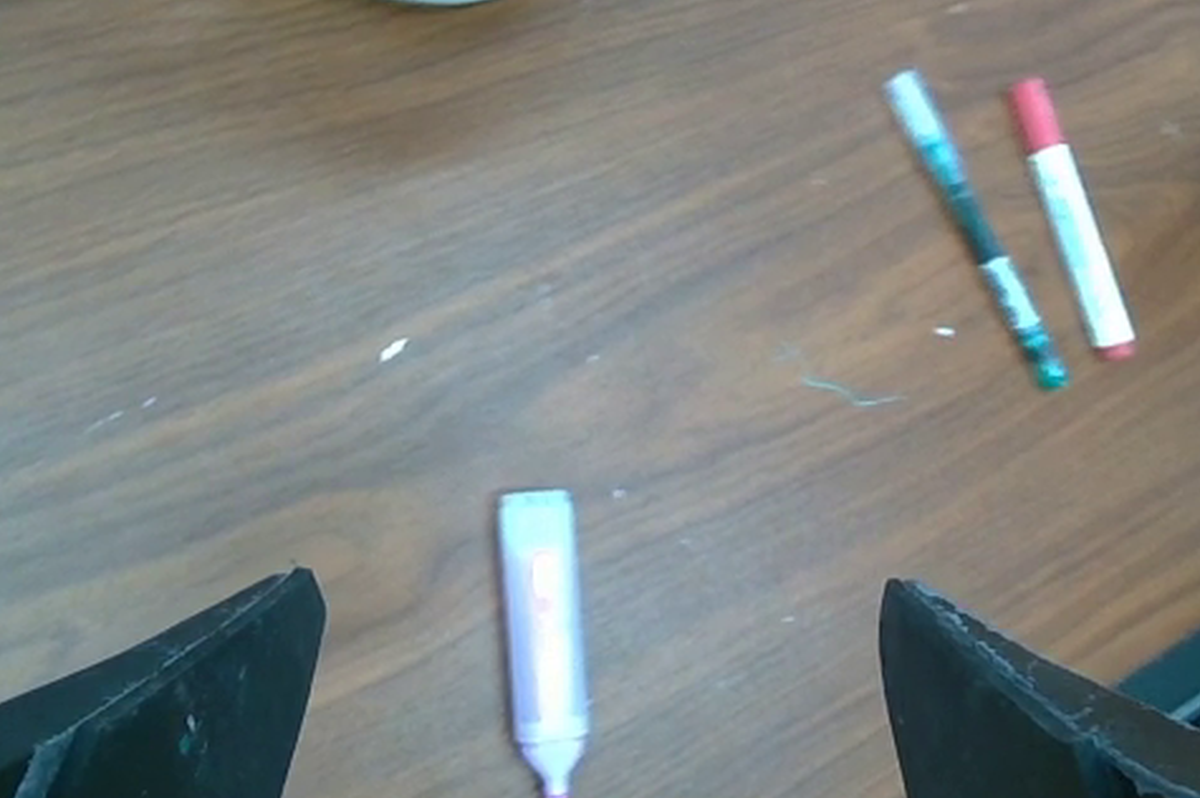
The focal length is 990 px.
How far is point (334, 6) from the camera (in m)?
0.321
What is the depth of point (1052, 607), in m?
0.395
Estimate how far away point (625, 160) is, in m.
0.350
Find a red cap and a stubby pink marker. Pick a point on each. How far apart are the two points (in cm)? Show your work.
Red cap: at (1034, 112), depth ≈ 40.7 cm
Stubby pink marker: at (1085, 261), depth ≈ 40.8 cm
Gap across the image ≈ 6.5 cm
Depth gap = 40.8 − 40.7 = 0.1 cm
Distance = √(gap across the image² + depth gap²) = √(6.5² + 0.1²) = 6.5 cm
